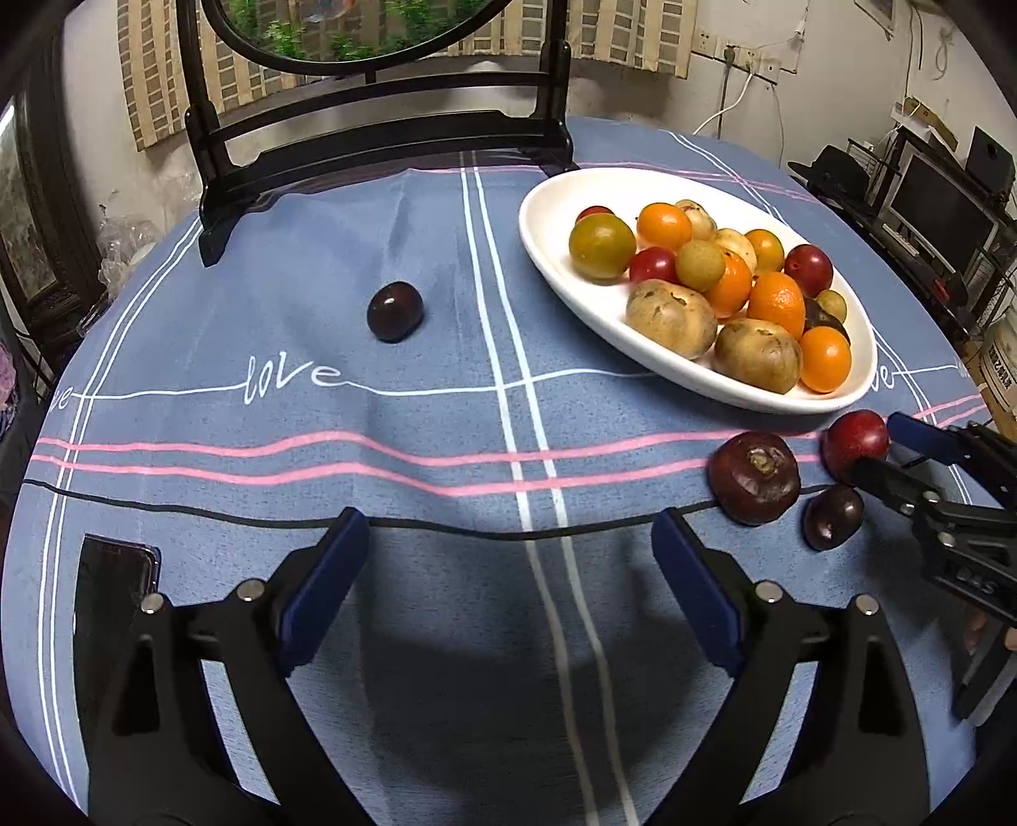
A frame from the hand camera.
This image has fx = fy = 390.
Question: Would a depth camera at this viewpoint give the lone dark plum a greater depth reading than the round painted screen?
Answer: no

Question: If a radar at the camera scanned the scene, which of the round painted screen or the lone dark plum would give the longer echo delay?
Answer: the round painted screen

